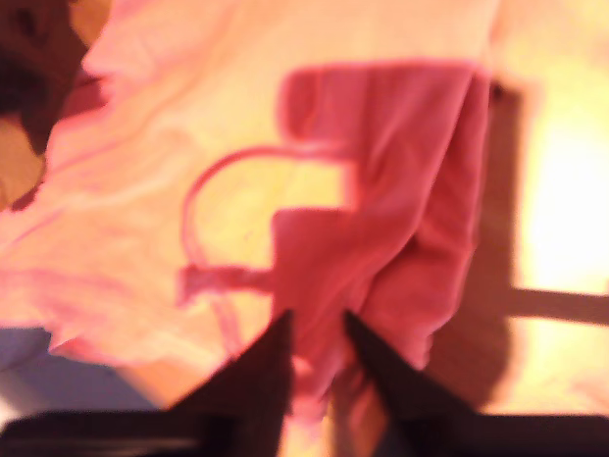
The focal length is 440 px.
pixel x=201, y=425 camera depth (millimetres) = 56
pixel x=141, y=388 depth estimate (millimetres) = 252
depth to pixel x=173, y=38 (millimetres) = 212
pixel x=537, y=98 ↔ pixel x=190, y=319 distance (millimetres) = 183
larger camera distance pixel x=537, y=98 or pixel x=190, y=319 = pixel x=190, y=319
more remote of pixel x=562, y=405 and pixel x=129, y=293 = pixel x=129, y=293
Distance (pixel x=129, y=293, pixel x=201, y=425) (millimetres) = 194
